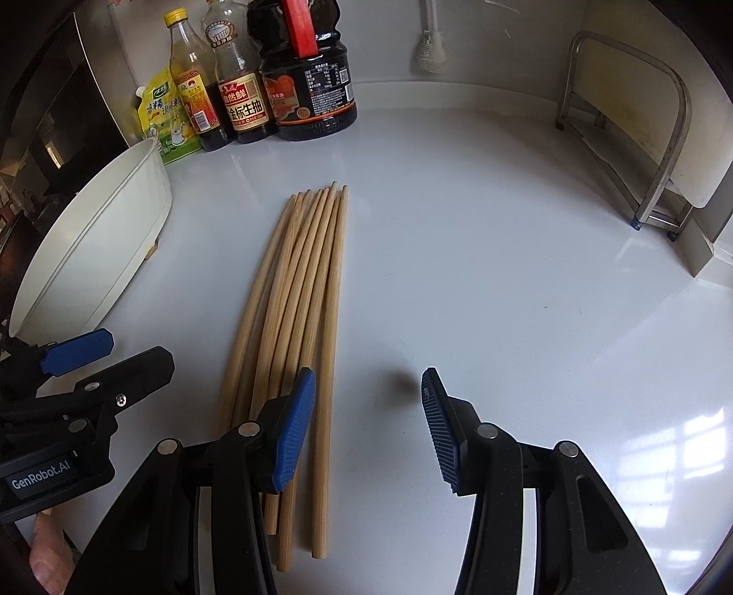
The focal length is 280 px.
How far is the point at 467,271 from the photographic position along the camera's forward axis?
0.525 ft

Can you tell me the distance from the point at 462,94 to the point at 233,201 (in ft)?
1.034

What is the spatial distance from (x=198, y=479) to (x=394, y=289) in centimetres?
13.4

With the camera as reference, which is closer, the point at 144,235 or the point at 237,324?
the point at 237,324

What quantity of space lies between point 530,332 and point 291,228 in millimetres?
165

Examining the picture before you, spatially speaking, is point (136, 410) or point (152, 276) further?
point (152, 276)

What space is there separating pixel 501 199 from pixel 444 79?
23.0 cm

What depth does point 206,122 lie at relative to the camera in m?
0.275

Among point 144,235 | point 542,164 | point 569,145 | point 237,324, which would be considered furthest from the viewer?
point 569,145

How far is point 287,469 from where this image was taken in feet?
0.240

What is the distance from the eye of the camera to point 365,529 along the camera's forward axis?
0.098 metres

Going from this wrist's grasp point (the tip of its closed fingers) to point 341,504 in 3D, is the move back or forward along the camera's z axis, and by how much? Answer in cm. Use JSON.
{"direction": "back", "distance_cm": 2.4}

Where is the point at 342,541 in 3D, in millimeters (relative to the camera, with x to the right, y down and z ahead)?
(-12, 104, 95)

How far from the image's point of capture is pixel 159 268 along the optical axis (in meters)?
0.199

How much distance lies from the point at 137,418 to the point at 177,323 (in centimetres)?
7.6

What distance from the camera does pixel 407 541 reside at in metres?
0.093

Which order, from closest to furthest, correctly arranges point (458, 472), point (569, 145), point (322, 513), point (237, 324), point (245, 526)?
point (245, 526) < point (458, 472) < point (322, 513) < point (237, 324) < point (569, 145)

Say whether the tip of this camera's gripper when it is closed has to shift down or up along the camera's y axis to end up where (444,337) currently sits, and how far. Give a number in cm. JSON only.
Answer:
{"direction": "up", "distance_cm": 2.3}

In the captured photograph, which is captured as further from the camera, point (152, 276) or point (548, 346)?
point (152, 276)

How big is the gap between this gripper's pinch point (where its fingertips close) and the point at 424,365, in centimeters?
2.9

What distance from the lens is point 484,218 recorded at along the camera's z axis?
18.2cm

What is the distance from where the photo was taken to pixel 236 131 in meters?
0.291

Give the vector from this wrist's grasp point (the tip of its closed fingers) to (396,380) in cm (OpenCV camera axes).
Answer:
(1.3, -0.3, 0.4)

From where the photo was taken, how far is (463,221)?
0.595ft

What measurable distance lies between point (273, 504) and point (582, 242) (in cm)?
25.6

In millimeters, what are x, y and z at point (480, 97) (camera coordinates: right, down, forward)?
(150, -286, 274)

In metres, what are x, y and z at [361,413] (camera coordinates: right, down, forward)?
(-0.003, 0.048, 0.127)
